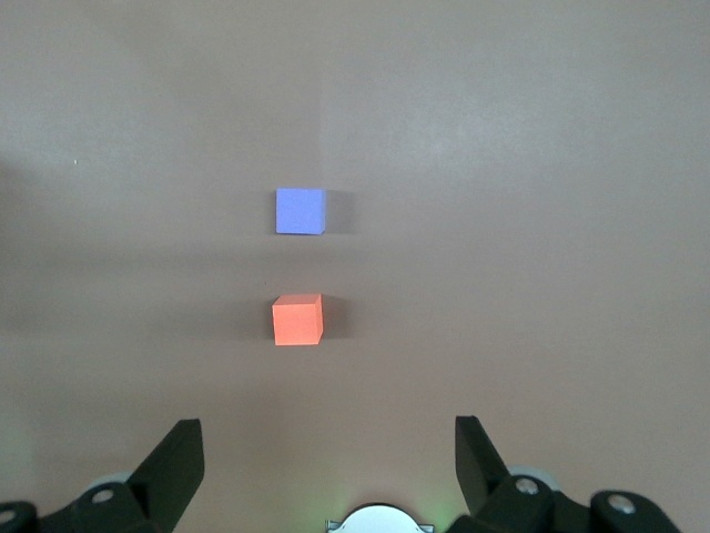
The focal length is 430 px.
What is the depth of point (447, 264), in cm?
64.5
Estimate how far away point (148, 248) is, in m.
0.665
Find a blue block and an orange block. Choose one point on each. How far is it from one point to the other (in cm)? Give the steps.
Blue block: pixel (300, 205), depth ≈ 57.7 cm
Orange block: pixel (296, 311), depth ≈ 60.9 cm
Difference in the image plane ≈ 14.5 cm
Depth difference = 60.9 − 57.7 = 3.2 cm
Total distance = √(difference in the image plane² + depth difference²) = √(14.5² + 3.2²) = 14.8 cm
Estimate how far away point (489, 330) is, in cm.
66.1
